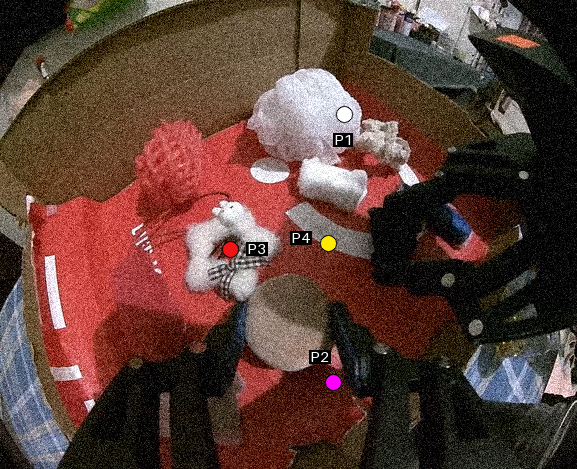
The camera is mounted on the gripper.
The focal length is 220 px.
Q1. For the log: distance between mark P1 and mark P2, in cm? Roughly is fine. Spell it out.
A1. eighteen centimetres

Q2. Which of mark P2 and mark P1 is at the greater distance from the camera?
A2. mark P1

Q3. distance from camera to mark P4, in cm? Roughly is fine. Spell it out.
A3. fifteen centimetres

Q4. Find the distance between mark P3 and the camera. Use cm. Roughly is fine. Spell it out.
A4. thirteen centimetres

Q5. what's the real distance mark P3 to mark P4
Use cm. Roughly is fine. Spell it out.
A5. six centimetres

